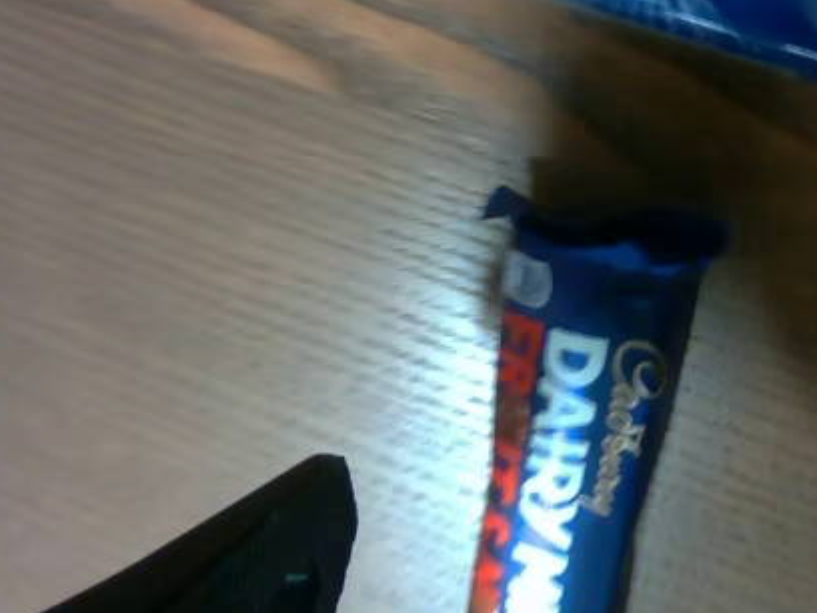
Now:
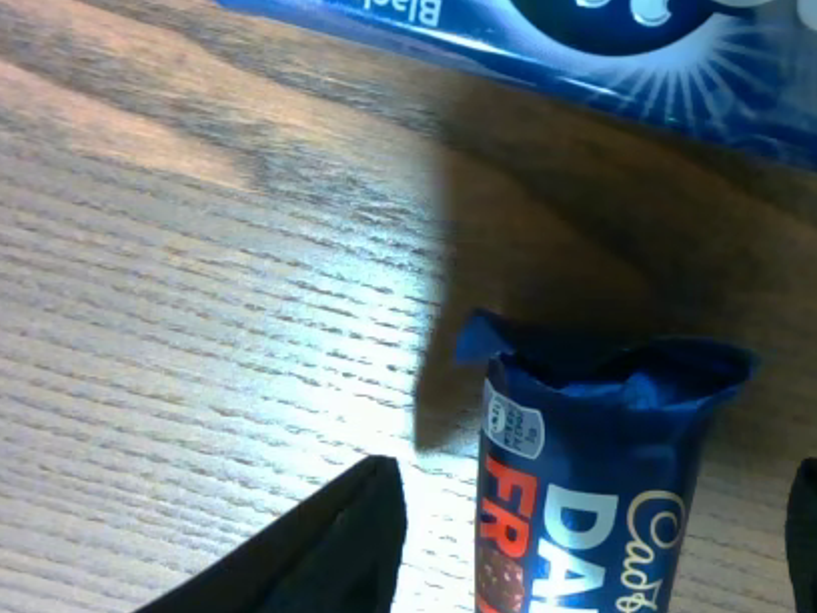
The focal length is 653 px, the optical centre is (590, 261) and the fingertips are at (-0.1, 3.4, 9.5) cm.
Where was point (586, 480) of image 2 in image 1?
[582, 327]
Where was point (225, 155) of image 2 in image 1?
[316, 63]
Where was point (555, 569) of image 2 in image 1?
[553, 405]
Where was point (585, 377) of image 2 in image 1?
[584, 239]
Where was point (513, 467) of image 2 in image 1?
[524, 317]
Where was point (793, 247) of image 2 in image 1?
[773, 153]
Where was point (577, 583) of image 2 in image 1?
[570, 419]
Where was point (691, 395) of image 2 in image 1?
[671, 260]
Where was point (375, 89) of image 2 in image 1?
[437, 11]
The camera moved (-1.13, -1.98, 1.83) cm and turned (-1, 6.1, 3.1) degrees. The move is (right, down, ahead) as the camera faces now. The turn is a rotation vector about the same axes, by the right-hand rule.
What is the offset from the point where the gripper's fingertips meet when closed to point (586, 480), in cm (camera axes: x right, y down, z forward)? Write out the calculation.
Match in image 1: (582, 327)
Lens distortion: small
Corrected for the turn = (582, 327) rotated by (1, -6.1, -3.1) degrees = (516, 318)
Shift in y = 318 - 480 = -162 px
Pixels from centre = 318 - 261 = 57 px
Depth = (focal length * move down - pixels from centre * move ahead) / shift = (653 * (-1.98) - 57 * 1.83) / (-162) = (-1292.94 - 104.31) / (-162) = -1397.25 / (-162) = 8.6 cm
Right of the camera = (x - centre x) * depth / focal length = (586 - 590) * 8.6 / 653 = -0.1 cm
Down from the camera = (y - centre y) * depth / focal length = (480 - 261) * 8.6 / 653 = 2.9 cm
From the fingertips = (right, down, depth) - fingertips = (-0.1, 2.9, 8.6) - (-0.1, 3.4, 9.5) = (0.0, -0.5, -0.9) cm
Between the fingers? yes
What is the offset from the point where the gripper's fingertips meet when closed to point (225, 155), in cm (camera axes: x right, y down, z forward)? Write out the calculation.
Match in image 1: (316, 63)
Lens distortion: small
Corrected for the turn = (316, 63) rotated by (1, -6.1, -3.1) degrees = (217, 57)
Shift in y = 57 - 155 = -98 px
Pixels from centre = 57 - 261 = -204 px
Depth = (focal length * move down - pixels from centre * move ahead) / shift = (653 * (-1.98) - (-204) * 1.83) / (-98) = (-1292.94 - (-373.32)) / (-98) = -919.62 / (-98) = 9.4 cm
Right of the camera = (x - centre x) * depth / focal length = (225 - 590) * 9.4 / 653 = -5.3 cm
Down from the camera = (y - centre y) * depth / focal length = (155 - 261) * 9.4 / 653 = -1.5 cm
From the fingertips = (right, down, depth) - fingertips = (-5.3, -1.5, 9.4) - (-0.1, 3.4, 9.5) = (-5.2, -4.9, -0.1) cm
Between the fingers? no
